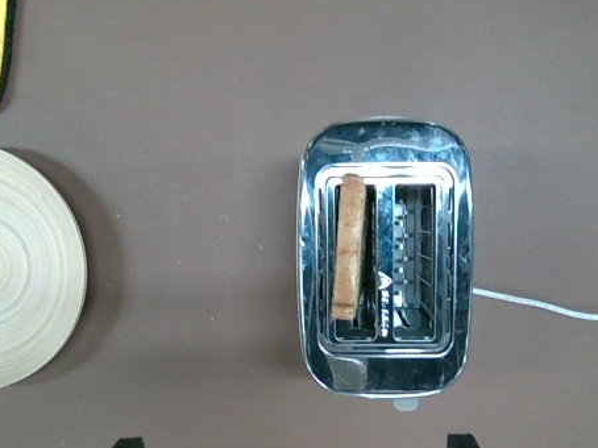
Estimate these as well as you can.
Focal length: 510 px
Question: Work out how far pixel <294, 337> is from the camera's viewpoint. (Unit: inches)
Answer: 24.8

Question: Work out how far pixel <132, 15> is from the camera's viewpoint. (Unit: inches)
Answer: 25.4

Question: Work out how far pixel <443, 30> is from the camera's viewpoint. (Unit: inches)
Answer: 24.0

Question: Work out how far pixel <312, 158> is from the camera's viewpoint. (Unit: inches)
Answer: 17.5

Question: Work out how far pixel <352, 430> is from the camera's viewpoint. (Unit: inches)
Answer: 24.6

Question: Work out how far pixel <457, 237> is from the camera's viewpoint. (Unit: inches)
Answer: 17.2

